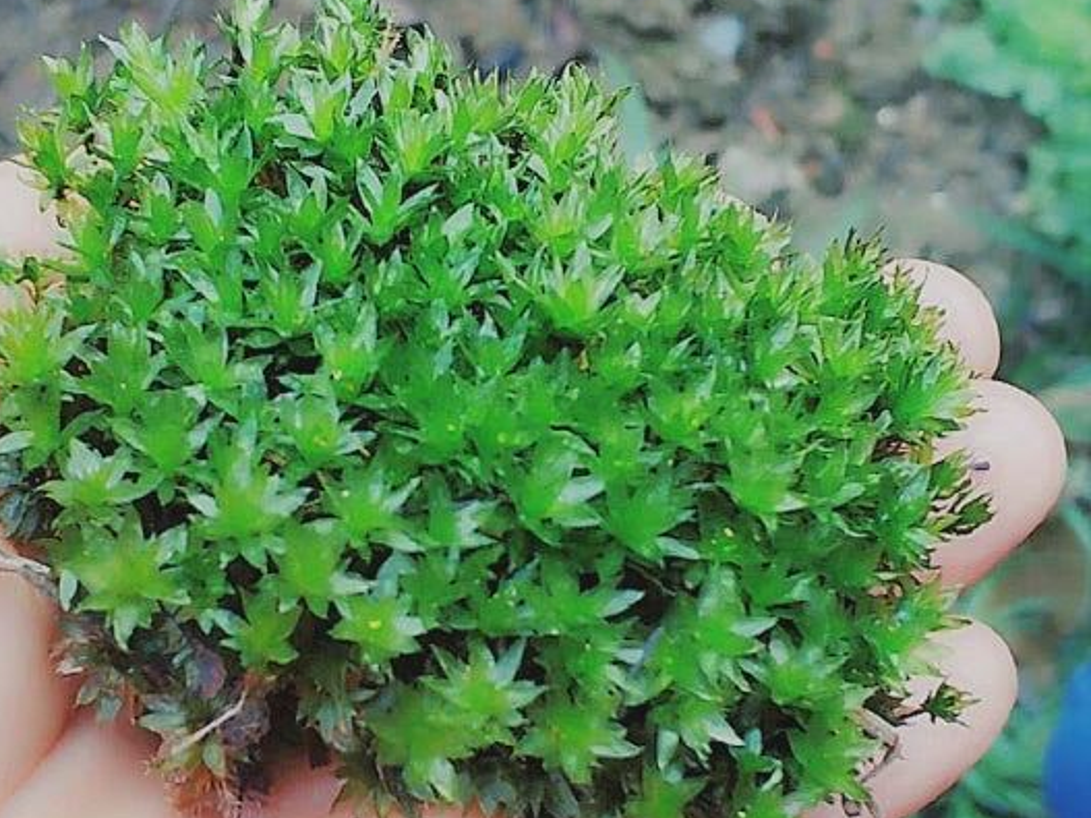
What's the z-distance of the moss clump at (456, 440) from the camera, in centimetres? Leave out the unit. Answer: 17.6
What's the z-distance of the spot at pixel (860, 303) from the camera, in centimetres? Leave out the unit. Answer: 19.3
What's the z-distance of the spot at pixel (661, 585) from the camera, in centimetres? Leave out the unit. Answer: 18.0
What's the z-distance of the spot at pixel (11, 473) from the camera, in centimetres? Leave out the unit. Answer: 18.4
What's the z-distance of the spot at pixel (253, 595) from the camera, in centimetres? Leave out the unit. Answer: 17.6
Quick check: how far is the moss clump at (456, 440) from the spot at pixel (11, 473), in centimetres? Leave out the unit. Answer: 3.5
